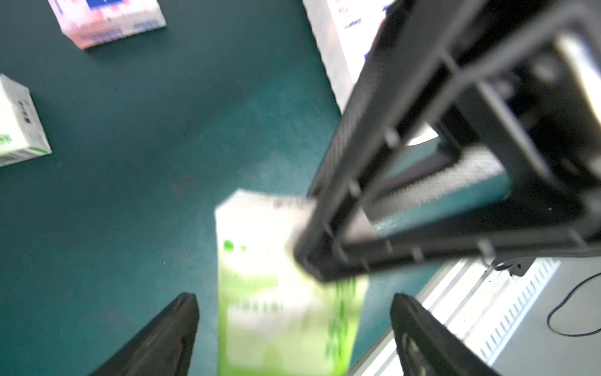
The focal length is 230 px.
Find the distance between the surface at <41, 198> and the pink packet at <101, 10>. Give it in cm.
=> 14.9
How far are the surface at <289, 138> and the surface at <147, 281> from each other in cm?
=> 18.0
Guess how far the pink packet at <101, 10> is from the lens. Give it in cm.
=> 17.3
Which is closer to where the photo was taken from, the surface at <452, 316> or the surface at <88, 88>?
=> surface at <88, 88>
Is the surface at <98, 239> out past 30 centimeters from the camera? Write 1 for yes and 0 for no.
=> 0
